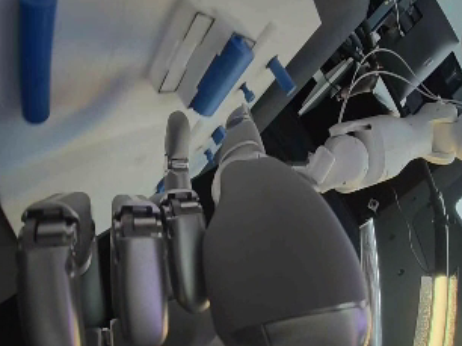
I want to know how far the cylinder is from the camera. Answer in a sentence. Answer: The camera is 5.6 inches from the cylinder.
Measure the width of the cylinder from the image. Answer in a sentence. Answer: It's about 0.9 inches across.
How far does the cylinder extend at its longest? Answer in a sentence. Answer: My estimate is 2.4 inches.
